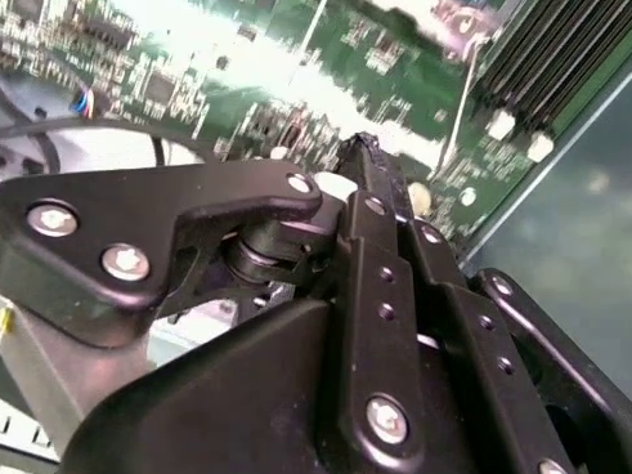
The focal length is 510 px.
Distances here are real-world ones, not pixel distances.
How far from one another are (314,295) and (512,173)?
0.160 meters

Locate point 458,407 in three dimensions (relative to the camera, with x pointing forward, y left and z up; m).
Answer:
(0.085, -0.024, -0.028)

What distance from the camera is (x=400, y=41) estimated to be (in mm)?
203

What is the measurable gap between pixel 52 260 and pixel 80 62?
0.178m

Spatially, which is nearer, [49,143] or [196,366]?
[196,366]

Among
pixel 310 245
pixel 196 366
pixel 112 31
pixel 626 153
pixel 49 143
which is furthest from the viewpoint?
pixel 49 143

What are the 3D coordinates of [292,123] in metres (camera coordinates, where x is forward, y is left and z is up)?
(0.214, 0.010, 0.048)

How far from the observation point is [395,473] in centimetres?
6.2

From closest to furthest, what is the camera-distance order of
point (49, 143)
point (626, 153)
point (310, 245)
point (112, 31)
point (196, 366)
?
point (196, 366)
point (310, 245)
point (626, 153)
point (112, 31)
point (49, 143)

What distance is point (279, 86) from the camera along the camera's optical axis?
0.713 ft

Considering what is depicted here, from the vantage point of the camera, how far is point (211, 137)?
0.763 ft

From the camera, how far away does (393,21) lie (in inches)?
7.81

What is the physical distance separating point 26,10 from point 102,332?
190mm

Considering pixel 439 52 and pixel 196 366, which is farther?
pixel 439 52

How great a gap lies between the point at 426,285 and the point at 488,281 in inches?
0.90

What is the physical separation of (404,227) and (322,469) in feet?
0.255

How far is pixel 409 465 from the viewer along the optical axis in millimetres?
63

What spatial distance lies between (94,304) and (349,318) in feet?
0.121

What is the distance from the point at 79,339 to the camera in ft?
0.238

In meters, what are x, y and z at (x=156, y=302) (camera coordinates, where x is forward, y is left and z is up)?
(0.073, 0.023, -0.009)

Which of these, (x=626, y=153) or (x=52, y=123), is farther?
(x=52, y=123)

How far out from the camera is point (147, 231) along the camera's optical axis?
82mm

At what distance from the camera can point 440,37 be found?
0.651 ft
